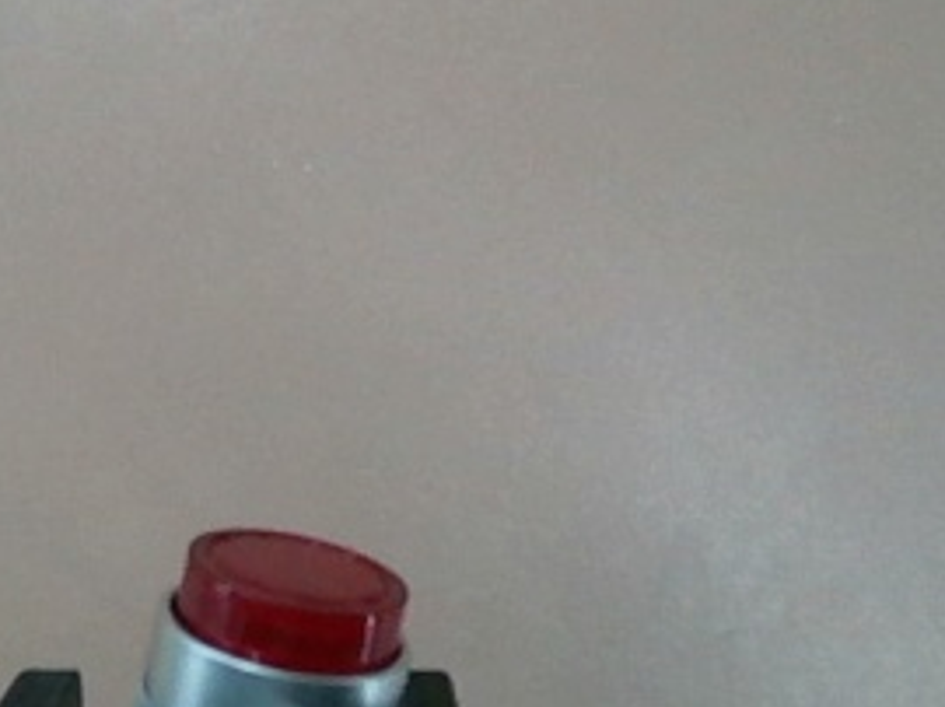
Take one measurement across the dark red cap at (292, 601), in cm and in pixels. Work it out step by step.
Physical size: about 2.3 cm
Edges: (182, 574), (399, 629)
Apparent size = sqrt((399 - 182)^2 + (629 - 574)^2) = 224 px
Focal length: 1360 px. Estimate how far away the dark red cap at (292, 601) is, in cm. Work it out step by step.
Depth = focal length * physical size / apparent size = 1360 * 2.3 / 224 = 14.0 cm
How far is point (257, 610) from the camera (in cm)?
13.2
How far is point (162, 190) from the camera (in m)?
0.41
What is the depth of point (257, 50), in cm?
40.5
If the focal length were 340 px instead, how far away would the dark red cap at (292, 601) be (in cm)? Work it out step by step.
Depth = focal length * physical size / apparent size = 340 * 2.3 / 224 = 3.5 cm
